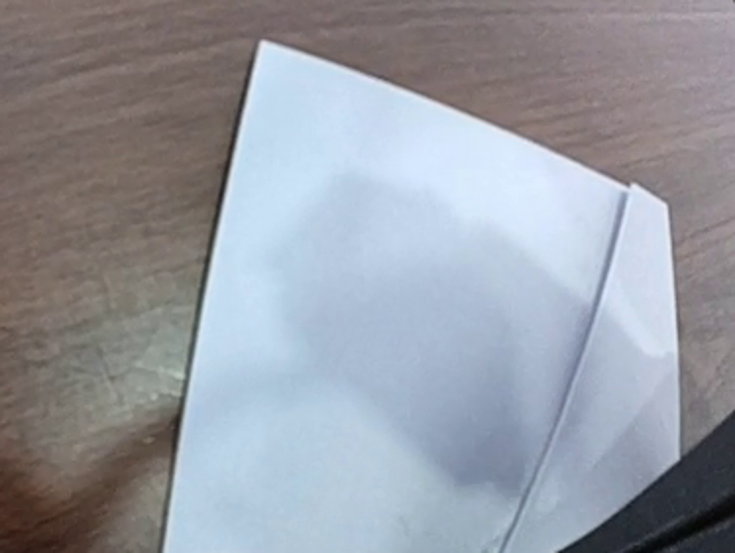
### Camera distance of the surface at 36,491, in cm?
8.5 centimeters

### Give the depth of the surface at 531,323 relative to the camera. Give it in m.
0.132 meters

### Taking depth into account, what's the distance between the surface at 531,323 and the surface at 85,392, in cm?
8.6 centimeters

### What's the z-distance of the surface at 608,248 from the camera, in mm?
149 millimeters

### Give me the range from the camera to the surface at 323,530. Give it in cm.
10.1 centimeters

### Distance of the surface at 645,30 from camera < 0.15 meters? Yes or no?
No

